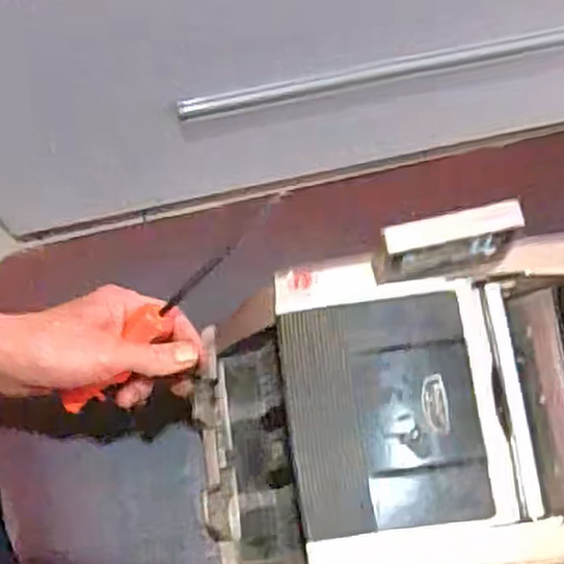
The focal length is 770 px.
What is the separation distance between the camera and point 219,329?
676 mm

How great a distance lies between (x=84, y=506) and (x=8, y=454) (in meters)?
0.080

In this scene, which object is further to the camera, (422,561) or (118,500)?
(118,500)

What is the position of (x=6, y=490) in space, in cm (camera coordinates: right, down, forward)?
(-23.9, 18.2, 64.6)

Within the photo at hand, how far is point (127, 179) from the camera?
1.291m

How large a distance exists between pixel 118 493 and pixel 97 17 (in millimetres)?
638

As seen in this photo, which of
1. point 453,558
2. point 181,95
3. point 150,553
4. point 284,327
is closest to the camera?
point 453,558

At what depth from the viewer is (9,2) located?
95.8cm

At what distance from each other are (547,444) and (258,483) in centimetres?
23.2

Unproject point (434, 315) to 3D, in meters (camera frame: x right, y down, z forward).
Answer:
(0.106, 0.024, 0.531)

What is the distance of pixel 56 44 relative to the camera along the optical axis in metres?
1.020

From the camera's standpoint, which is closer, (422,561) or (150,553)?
(422,561)

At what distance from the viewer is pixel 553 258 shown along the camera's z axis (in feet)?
1.826

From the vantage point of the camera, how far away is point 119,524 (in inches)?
25.48

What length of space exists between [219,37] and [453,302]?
2.354 feet

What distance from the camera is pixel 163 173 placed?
4.263 feet

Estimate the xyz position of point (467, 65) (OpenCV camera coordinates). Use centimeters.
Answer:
(29.5, -33.8, 126.7)

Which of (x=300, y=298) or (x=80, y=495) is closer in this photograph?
(x=300, y=298)

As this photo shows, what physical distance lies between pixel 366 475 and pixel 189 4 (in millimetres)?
760

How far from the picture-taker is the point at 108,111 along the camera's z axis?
1.144m

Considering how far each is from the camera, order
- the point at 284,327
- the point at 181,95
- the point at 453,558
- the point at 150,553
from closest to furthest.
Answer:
the point at 453,558 < the point at 284,327 < the point at 150,553 < the point at 181,95

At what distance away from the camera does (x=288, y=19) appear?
3.690 ft

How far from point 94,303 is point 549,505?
34.9 cm
